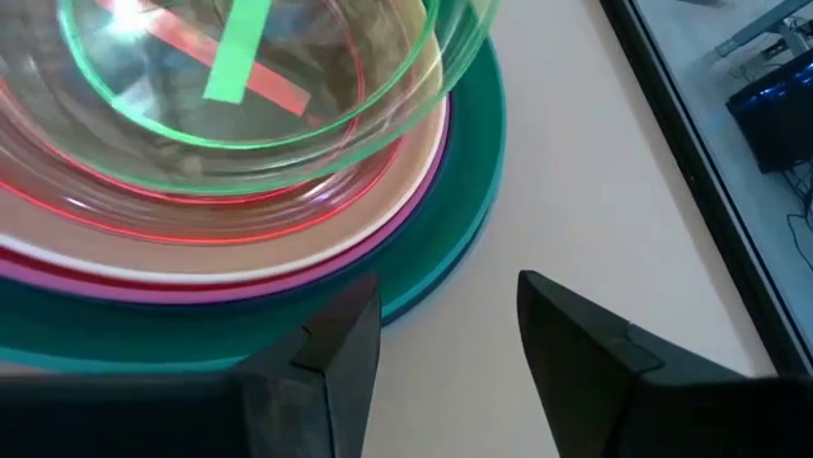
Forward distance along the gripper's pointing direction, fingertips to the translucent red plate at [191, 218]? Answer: The translucent red plate at [191, 218]: 2.3 cm.
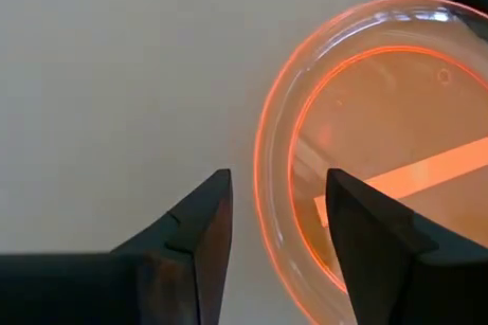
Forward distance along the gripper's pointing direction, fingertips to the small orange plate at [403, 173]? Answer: The small orange plate at [403, 173]: 4.1 cm.
